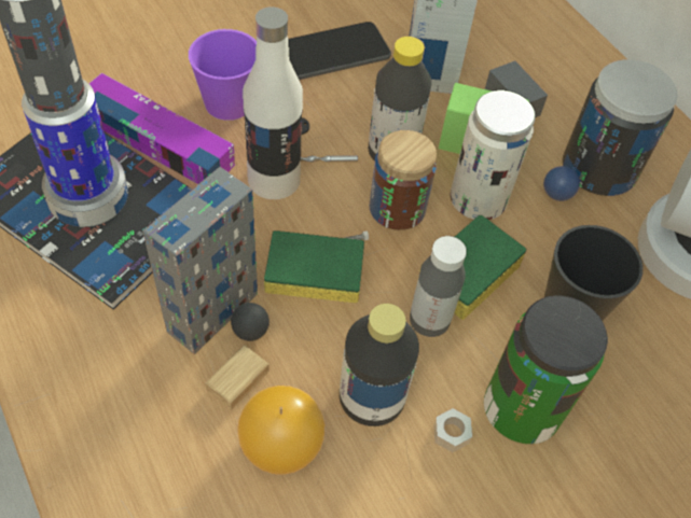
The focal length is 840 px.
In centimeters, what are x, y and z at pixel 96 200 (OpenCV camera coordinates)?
(-25.8, -6.0, 86.6)

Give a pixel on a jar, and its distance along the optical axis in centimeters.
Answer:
[620, 126], 87.8 centimeters

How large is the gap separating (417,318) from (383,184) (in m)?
0.14

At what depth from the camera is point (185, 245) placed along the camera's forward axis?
69.0 centimetres

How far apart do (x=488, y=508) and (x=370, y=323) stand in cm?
21.4

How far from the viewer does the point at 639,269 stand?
798 millimetres

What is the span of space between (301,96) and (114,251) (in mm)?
253

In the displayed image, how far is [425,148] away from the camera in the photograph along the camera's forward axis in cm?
86.3

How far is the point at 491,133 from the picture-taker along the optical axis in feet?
2.72

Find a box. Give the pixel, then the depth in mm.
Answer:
(204, 259), 727 mm

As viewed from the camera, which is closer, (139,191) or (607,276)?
(607,276)

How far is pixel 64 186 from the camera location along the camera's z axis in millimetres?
841

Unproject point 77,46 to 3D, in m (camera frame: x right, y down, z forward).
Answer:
(-0.341, -0.270, 1.062)

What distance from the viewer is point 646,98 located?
87.4 centimetres

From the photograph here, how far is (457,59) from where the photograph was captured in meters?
1.01

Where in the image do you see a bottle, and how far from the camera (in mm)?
(273, 111), 827 mm

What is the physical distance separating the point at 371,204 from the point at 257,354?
0.718 feet

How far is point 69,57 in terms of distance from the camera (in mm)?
730
